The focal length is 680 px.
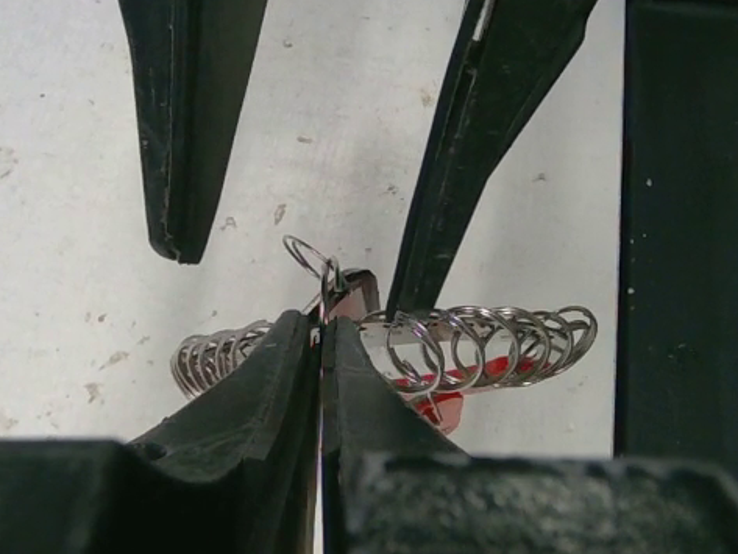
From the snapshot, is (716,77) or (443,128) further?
(716,77)

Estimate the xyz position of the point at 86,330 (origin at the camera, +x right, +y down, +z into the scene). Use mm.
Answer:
(-125, 23, 294)

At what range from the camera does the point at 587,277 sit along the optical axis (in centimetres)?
30.5

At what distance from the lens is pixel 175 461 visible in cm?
7.0

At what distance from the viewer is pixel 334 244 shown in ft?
1.020

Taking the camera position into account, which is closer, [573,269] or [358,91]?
[573,269]

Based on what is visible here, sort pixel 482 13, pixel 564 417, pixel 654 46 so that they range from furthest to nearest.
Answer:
pixel 654 46 → pixel 564 417 → pixel 482 13

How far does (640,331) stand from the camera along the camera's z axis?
0.970ft

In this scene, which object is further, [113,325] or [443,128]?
[113,325]

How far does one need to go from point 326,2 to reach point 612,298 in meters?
0.218

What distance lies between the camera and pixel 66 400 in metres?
0.283

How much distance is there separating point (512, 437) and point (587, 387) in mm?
39

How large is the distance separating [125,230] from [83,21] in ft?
0.450

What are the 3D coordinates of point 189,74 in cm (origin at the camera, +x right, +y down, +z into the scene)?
(-3.0, -3.4, 11.1)

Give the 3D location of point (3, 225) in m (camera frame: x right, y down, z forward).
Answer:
(-0.175, -0.025, 0.314)

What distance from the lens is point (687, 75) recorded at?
34.8 centimetres

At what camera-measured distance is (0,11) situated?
14.41 inches

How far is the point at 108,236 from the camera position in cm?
31.2

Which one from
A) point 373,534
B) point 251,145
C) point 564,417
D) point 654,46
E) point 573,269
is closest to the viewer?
point 373,534

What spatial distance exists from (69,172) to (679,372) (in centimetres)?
29.5

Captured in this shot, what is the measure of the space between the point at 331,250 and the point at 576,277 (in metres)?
0.110

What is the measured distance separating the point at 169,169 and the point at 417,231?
0.045 m

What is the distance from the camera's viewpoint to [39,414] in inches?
11.03
